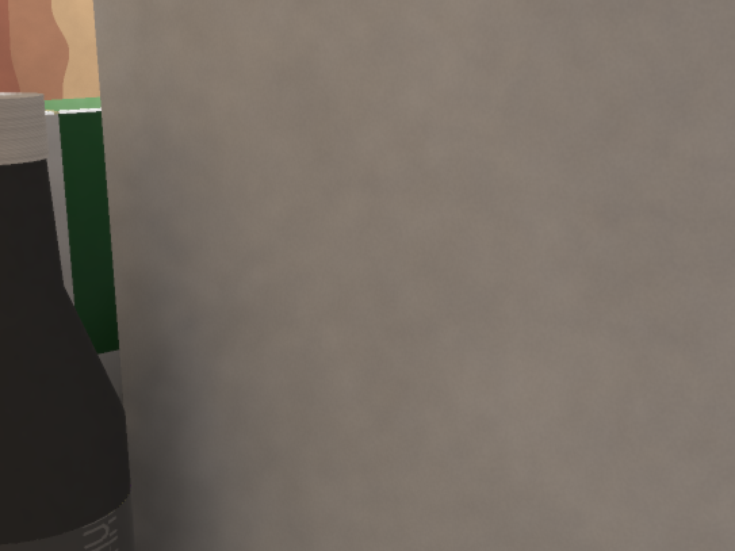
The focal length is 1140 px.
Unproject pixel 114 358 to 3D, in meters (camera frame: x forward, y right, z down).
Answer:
(0.401, -0.087, 0.029)

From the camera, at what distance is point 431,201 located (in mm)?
273

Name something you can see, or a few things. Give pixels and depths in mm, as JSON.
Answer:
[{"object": "bottle", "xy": [11, 378], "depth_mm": 308}]

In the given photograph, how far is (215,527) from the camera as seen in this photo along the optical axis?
1.161 ft

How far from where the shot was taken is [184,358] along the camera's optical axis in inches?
13.72

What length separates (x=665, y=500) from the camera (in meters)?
0.24

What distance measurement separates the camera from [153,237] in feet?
1.14

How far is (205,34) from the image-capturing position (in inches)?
12.43

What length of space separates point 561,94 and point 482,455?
0.09 m

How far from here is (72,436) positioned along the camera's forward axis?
313 millimetres

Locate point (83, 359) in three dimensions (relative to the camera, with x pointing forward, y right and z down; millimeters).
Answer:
(323, -79, 23)

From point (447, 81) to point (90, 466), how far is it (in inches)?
5.75

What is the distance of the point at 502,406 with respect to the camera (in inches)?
10.61

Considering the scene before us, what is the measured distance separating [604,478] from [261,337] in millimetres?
112
